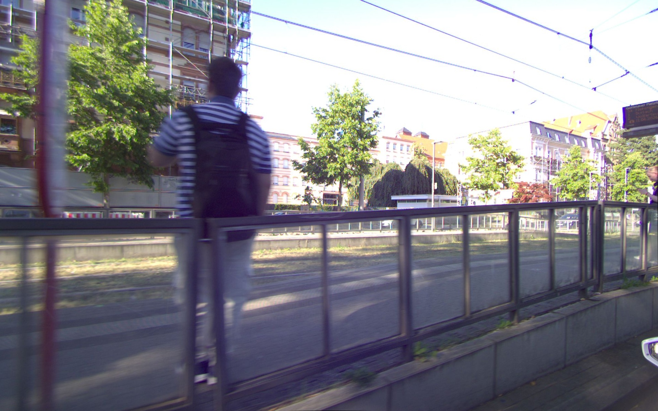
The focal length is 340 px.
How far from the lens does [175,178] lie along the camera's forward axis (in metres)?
1.72

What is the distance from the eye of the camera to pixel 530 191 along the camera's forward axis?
51400mm

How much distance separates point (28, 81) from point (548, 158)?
264 feet

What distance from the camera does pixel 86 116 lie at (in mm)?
19827

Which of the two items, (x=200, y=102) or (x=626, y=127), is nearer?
(x=200, y=102)

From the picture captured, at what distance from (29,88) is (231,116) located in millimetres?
803

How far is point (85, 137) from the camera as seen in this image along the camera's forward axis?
16.1 meters

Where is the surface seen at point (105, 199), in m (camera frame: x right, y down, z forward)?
(-12.83, -0.47, 19.17)

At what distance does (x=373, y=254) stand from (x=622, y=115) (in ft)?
22.1

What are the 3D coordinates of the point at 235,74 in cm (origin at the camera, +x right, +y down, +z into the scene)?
(-50, -68, 178)

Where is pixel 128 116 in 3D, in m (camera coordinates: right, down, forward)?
(-12.42, -5.35, 20.64)

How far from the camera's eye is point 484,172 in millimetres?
35489

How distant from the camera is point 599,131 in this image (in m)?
79.2

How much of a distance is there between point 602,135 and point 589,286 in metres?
99.3

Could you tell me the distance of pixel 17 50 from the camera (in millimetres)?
1347

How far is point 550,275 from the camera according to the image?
3128mm

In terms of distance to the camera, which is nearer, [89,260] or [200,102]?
[200,102]

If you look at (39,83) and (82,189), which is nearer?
(39,83)

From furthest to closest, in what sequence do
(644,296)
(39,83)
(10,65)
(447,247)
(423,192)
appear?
(423,192) > (447,247) > (644,296) > (39,83) > (10,65)

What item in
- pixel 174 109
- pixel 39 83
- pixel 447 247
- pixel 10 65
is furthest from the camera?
pixel 447 247

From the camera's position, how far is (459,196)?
4540 cm

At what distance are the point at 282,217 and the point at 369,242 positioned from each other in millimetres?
11188

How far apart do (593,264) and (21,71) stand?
4.65m
